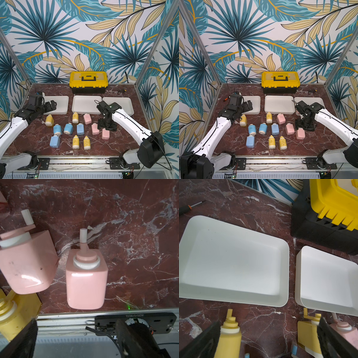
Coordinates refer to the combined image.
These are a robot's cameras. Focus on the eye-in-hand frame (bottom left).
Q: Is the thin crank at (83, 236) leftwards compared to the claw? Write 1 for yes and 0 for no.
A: 0
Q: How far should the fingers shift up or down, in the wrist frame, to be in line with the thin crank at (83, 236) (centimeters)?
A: Up 5.7 centimeters.
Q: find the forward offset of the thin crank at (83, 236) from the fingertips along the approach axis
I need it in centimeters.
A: 10.0 centimeters.
